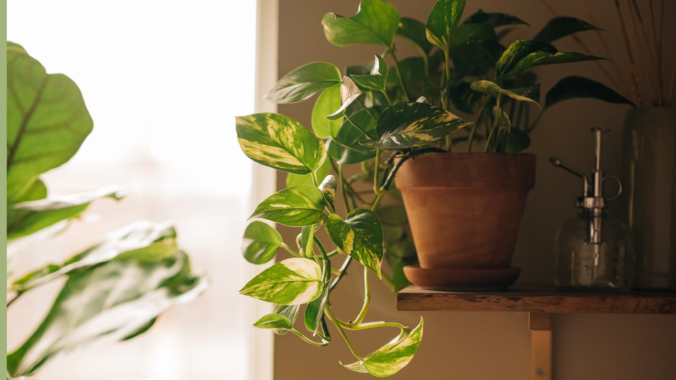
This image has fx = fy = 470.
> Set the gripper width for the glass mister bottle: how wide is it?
3.4 inches
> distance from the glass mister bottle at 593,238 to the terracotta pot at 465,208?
6.6 inches
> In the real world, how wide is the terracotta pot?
6.7 inches
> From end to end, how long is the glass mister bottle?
7.4 inches
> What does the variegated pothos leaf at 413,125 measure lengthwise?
4.0 inches
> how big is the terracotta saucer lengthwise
4.8 inches
